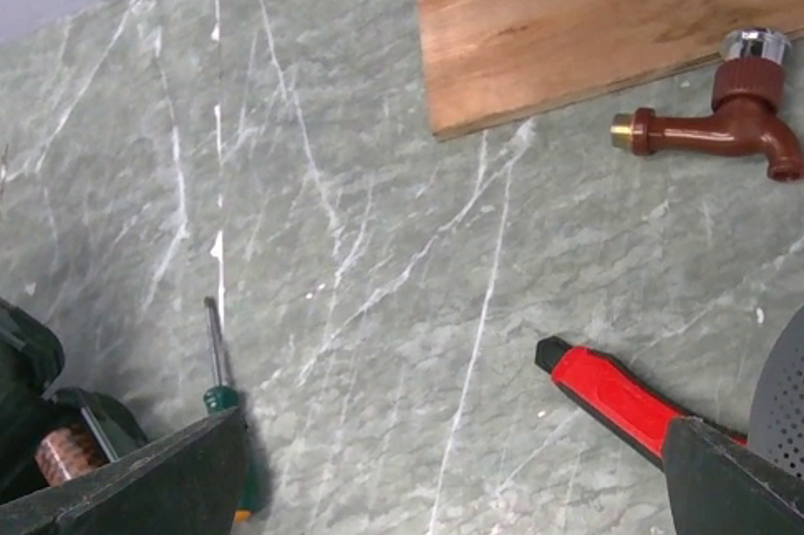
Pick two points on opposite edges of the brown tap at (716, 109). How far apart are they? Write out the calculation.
True span ≈ 6.9 cm
Opposite edges: (708, 152), (730, 34)
Apparent span = √((730 − 708)² + (152 − 34)²) = 120 px
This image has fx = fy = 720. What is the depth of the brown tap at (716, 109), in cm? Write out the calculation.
Distance from the camera = focal length × true span ÷ apparent span = 720 × 6.9 ÷ 120 = 41.4 cm
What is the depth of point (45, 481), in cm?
47.8
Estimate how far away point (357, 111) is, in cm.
51.2
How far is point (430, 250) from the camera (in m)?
0.461
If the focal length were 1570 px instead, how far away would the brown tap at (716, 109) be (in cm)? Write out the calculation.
Distance from the camera = focal length × true span ÷ apparent span = 1570 × 6.9 ÷ 120 = 90.3 cm
